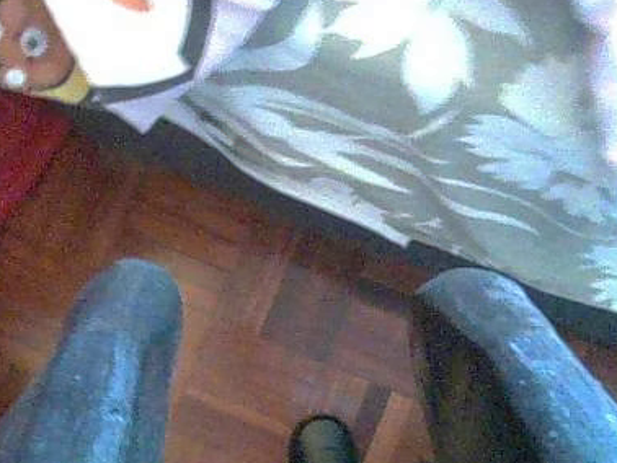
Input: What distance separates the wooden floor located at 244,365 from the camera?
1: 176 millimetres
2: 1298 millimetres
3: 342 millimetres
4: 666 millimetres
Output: 4
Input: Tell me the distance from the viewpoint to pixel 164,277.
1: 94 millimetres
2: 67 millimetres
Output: 1
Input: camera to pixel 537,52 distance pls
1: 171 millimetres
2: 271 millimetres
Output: 2
